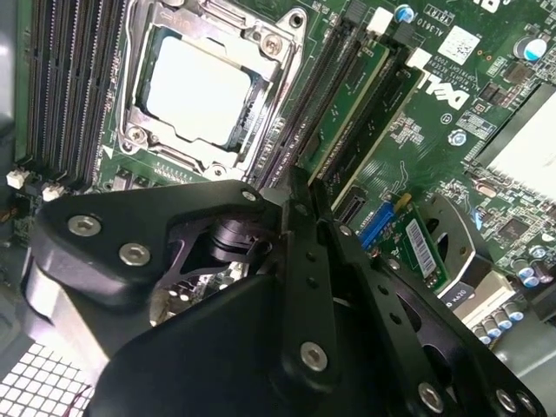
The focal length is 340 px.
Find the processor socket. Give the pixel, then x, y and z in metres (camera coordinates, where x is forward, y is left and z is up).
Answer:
[204,88], at (0.159, 0.033, 0.055)

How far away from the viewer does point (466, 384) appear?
0.278 ft

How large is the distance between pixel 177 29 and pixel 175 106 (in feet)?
0.112

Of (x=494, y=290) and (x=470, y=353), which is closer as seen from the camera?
(x=470, y=353)

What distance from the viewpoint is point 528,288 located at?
0.201 meters

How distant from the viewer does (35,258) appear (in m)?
0.068

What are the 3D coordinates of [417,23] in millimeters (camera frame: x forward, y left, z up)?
(142, -59, 76)

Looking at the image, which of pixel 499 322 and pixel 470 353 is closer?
pixel 470 353

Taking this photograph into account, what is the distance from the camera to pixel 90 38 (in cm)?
15.8

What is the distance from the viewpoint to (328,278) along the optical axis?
0.288 ft

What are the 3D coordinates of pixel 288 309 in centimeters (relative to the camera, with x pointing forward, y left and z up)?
(7.1, -0.3, -2.1)

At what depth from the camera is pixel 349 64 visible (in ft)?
0.497

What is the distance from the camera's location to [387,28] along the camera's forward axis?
0.130m

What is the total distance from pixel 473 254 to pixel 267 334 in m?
0.087

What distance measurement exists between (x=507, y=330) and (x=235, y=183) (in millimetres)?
218

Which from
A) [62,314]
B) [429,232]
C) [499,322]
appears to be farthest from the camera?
[499,322]

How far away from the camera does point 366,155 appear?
14.7 cm

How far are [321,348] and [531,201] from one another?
17.0 centimetres
